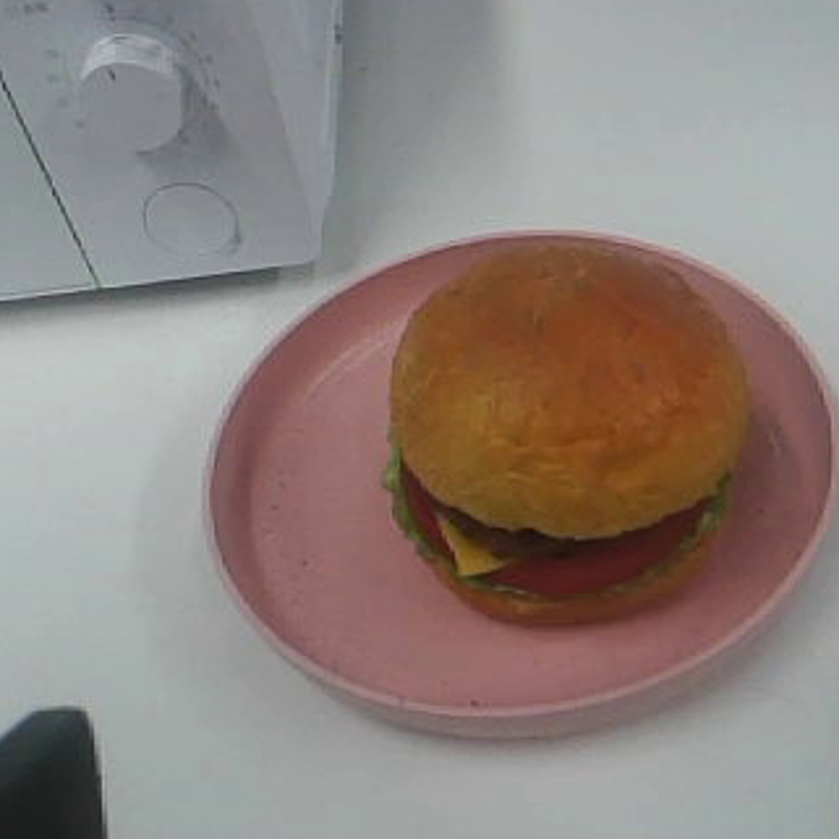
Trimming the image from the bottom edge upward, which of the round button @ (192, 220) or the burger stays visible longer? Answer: the round button
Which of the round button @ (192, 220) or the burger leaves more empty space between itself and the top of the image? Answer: the burger
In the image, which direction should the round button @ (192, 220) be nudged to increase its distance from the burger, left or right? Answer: left
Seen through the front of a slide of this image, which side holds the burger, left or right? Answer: right
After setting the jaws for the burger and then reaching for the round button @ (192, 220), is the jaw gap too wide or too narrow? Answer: too wide
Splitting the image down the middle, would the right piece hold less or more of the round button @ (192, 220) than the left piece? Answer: less
